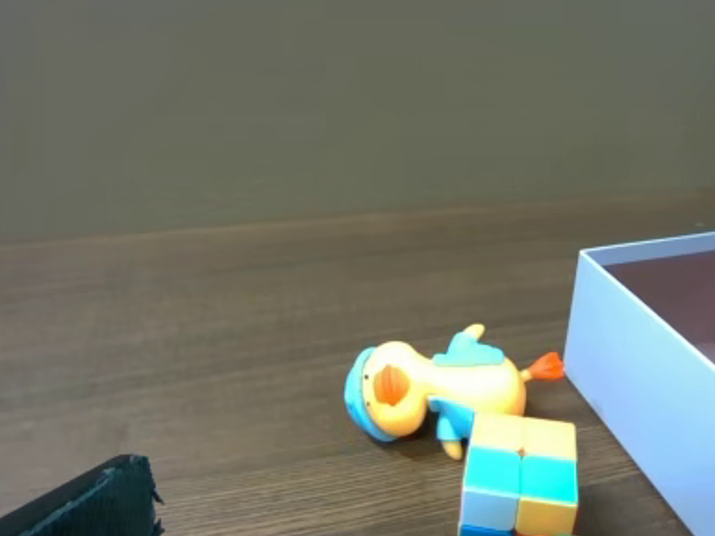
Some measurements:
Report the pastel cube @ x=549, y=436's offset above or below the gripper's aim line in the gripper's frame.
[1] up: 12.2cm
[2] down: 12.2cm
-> [2] down: 12.2cm
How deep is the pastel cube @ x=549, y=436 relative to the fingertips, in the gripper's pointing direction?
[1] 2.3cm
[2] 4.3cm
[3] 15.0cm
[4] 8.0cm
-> [3] 15.0cm
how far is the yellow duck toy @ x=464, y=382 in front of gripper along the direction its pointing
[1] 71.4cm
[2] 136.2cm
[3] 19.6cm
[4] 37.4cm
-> [3] 19.6cm
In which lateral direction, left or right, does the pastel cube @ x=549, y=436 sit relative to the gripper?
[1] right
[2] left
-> [1] right
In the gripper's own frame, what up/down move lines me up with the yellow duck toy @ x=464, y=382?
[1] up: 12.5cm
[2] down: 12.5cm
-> [2] down: 12.5cm
